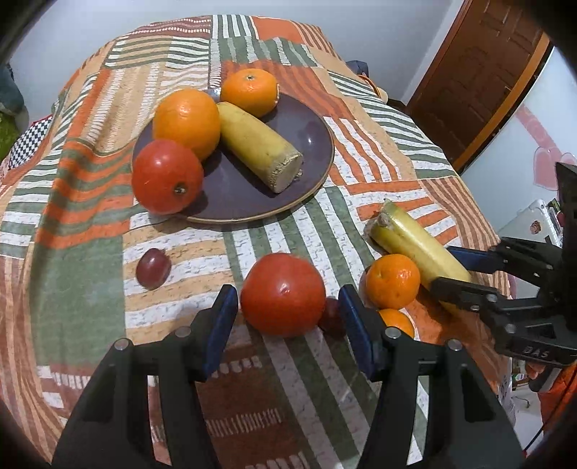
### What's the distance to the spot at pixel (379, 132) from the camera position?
25.4 centimetres

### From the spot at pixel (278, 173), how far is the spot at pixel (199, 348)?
12.1 centimetres

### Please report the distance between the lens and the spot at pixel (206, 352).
6.7 centimetres

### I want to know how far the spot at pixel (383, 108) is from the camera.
31.0 centimetres

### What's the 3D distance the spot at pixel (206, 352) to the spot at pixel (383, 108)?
40.1 centimetres

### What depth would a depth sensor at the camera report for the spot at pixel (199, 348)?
6.8 centimetres

